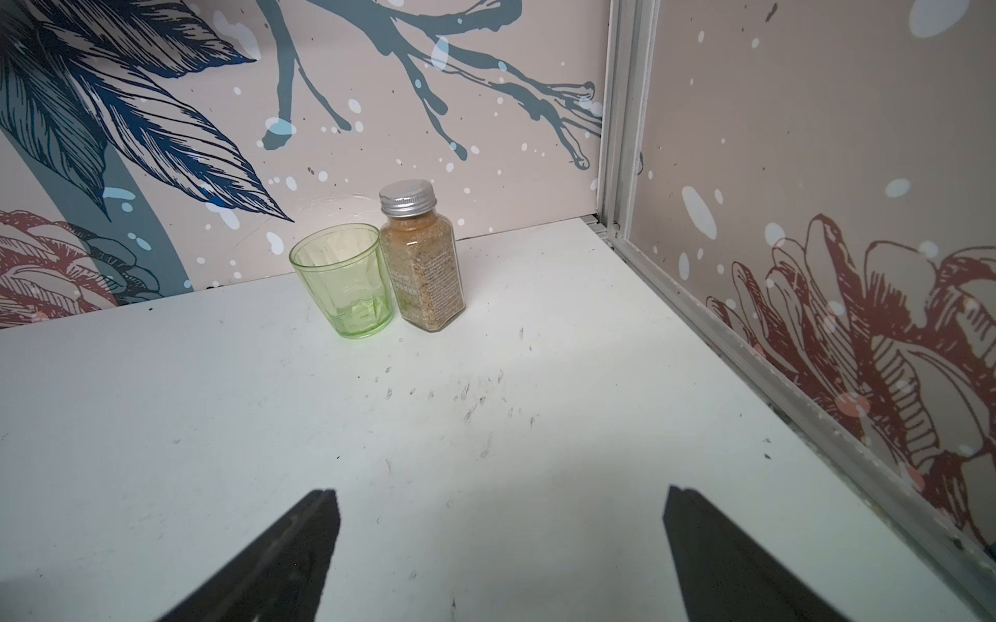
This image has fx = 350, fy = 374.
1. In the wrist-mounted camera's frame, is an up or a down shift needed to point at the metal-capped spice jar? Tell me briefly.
I'd say up.
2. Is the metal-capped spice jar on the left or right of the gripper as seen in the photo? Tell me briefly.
Hmm, left.
